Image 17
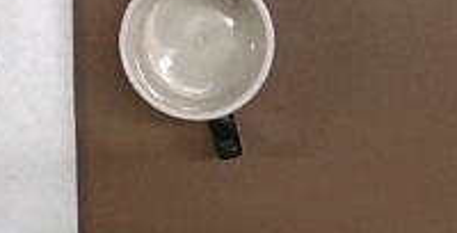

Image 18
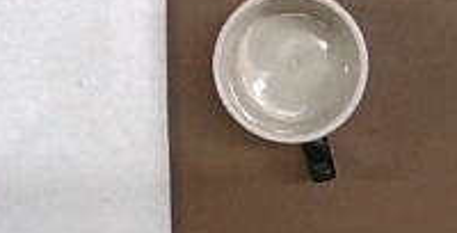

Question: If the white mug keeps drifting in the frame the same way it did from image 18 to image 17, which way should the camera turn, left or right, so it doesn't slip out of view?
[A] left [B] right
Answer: A

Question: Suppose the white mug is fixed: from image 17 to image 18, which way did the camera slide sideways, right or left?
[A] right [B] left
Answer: B

